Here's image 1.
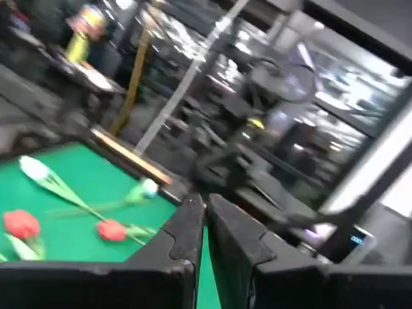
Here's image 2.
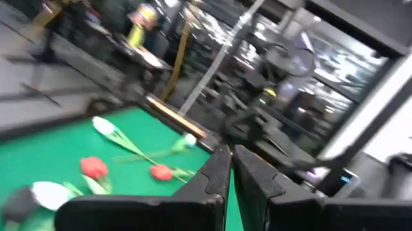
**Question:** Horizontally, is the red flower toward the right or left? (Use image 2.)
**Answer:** left

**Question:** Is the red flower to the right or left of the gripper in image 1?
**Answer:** left

